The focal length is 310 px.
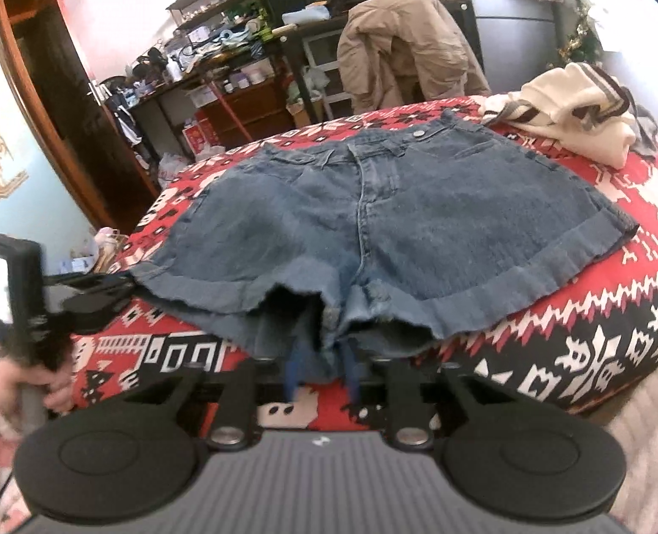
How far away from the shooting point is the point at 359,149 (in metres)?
0.409

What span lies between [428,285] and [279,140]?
47.5 centimetres

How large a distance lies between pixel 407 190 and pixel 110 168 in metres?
2.581

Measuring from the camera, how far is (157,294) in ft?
0.944

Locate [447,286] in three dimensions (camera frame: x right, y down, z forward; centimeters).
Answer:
(8.6, 1.4, 21.6)

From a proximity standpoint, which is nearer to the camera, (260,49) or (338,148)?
(338,148)

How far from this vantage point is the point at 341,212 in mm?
311

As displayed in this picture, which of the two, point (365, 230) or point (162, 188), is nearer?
point (365, 230)

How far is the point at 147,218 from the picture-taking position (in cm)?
50.5

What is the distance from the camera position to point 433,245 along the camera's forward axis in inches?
9.85

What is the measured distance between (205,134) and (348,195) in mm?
1844

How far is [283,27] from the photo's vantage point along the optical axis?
1205 mm

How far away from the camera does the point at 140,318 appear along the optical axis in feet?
0.997

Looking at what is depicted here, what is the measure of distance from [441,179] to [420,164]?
0.142 ft

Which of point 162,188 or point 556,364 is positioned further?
point 162,188

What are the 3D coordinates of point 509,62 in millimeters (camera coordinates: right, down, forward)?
(942, -1054, 1165)

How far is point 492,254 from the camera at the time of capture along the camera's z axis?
22.4 centimetres

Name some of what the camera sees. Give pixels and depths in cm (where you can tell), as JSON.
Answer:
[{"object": "tan jacket", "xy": [400, 54], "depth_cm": 94.4}, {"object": "crumpled cream striped garment", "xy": [574, 109]}]
